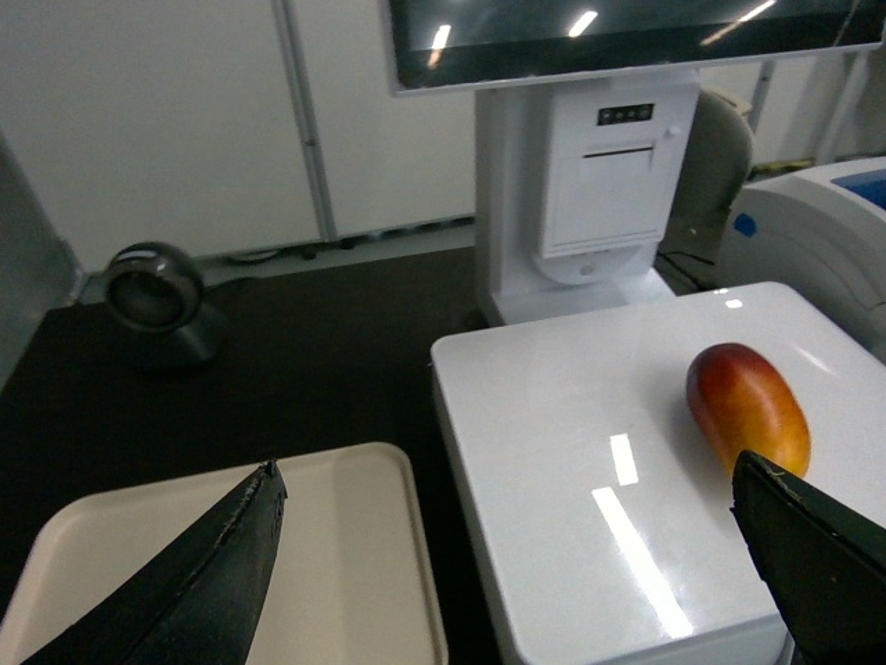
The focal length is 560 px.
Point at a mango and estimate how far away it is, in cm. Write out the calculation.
Location: (748, 405)
Edge pixels: (706, 440), (791, 391)
Size in the image = √((791 − 706)² + (440 − 391)²) = 98 px
Physical size ≈ 6.1 cm
Depth = focal length × physical size / size in the image = 560 × 6.1 / 98 = 34.9 cm
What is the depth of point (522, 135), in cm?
46.7
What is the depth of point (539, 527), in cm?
34.8
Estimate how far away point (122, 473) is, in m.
0.500
